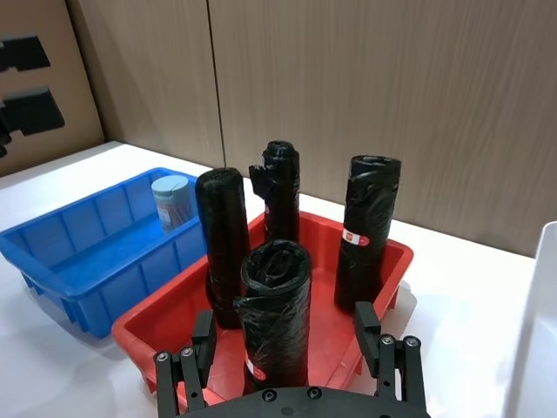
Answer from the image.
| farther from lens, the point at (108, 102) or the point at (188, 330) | the point at (108, 102) |
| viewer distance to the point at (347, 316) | 35.8 cm |
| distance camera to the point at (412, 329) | 35.1 cm |
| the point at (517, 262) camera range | 43.5 cm |
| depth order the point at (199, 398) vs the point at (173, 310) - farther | the point at (173, 310) |
